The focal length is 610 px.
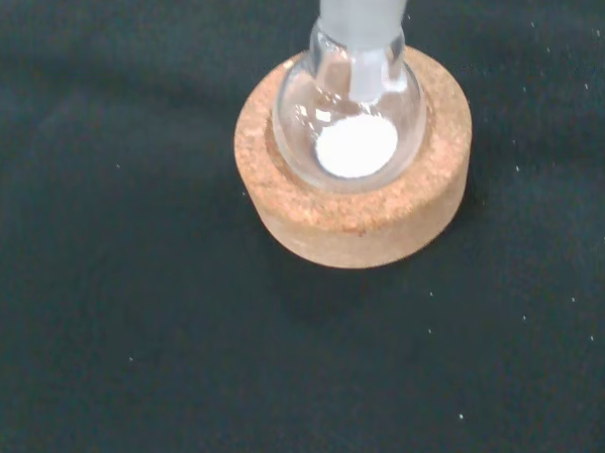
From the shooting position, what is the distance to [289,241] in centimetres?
20.9

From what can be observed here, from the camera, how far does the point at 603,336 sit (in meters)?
0.188

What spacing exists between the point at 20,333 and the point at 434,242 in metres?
0.148

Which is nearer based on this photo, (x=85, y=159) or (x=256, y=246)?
(x=256, y=246)

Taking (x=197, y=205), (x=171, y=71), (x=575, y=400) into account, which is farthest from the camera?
(x=171, y=71)

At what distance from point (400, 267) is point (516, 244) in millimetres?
39

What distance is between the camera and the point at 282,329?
0.204m

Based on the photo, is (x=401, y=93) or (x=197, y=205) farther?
(x=197, y=205)

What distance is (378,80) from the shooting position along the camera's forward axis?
0.181m

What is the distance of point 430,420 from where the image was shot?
184 mm

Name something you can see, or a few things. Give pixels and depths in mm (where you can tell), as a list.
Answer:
- small round-bottom flask (347, 120): 190 mm
- cork ring (351, 220)

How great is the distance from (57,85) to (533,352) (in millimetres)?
222

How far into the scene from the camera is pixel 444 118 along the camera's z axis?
0.654 feet

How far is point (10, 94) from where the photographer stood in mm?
276

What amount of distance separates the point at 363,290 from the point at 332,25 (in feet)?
0.284

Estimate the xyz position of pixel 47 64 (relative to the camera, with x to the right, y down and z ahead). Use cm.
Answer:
(-11.5, -7.4, 28.2)

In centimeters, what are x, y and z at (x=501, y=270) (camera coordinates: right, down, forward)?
(6.5, 1.5, 20.2)

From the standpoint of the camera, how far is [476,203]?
0.216m
